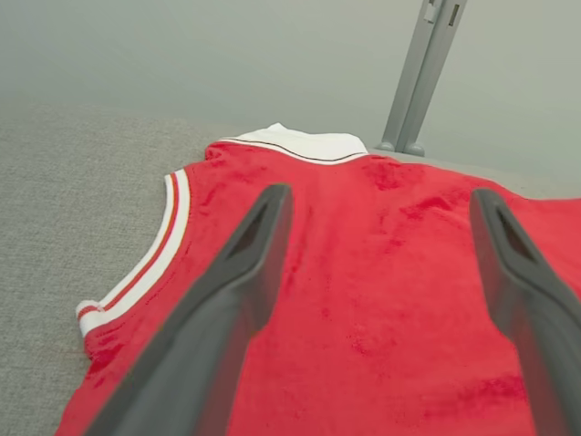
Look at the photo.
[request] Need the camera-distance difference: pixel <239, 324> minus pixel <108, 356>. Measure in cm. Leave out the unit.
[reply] -12.3
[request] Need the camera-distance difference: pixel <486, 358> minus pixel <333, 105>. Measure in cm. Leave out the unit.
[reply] -46.4
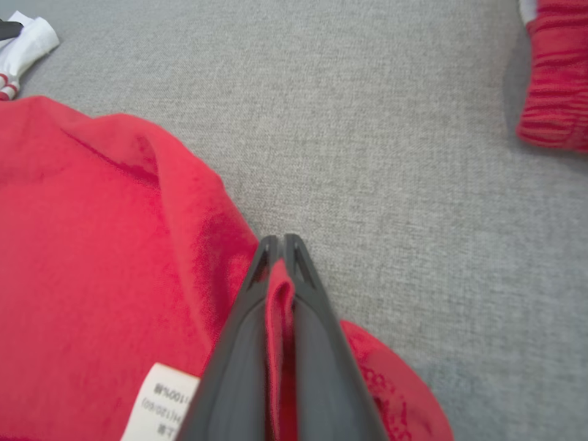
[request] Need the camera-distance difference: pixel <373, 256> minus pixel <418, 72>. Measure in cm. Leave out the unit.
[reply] -2.9
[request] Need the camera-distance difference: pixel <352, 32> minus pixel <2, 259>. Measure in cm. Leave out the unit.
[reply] 3.4
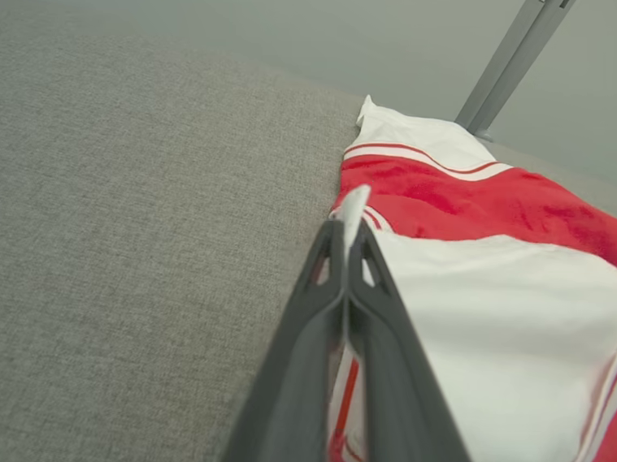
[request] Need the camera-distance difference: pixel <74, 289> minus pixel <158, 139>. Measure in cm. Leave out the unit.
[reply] -6.6
